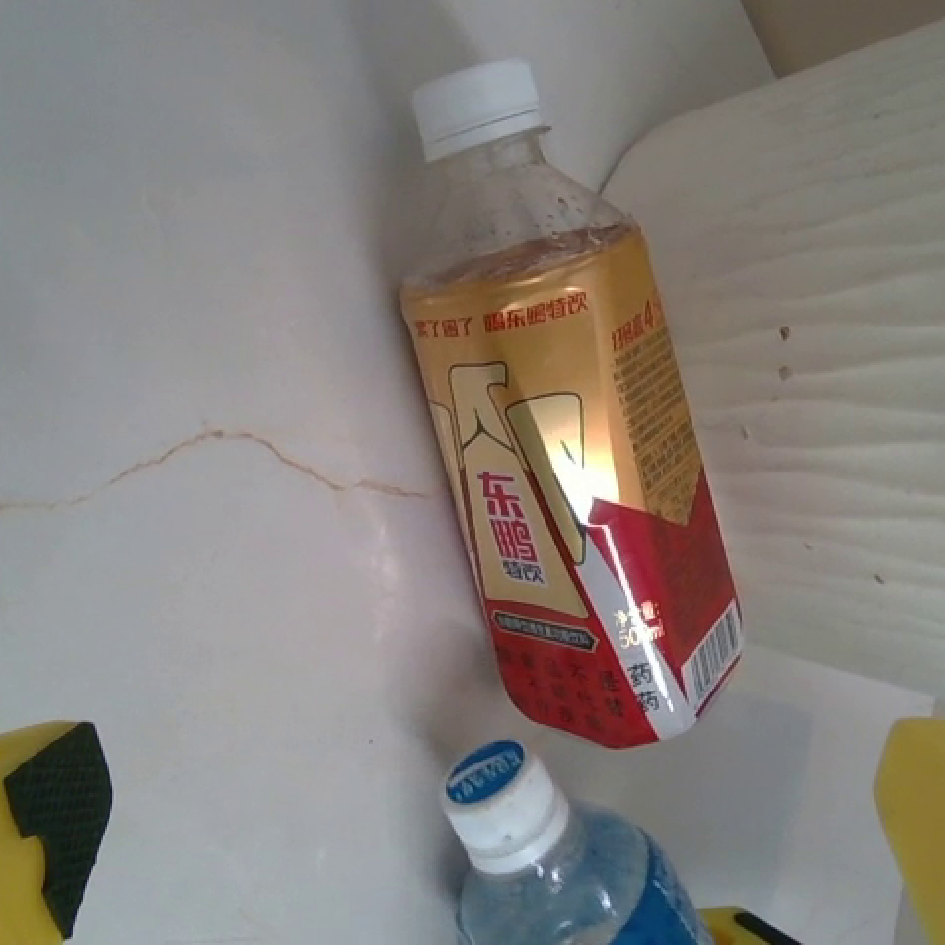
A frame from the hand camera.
Input: If y grows downward from the top of the photo, does the label near x=557, y=397 have a bigger y than the blue bottle near x=565, y=874?
Output: no
Input: In a y-up frame laid over the photo, is the y component of the offset vector from the label near x=557, y=397 toward the blue bottle near x=565, y=874 positive or negative?
Output: negative
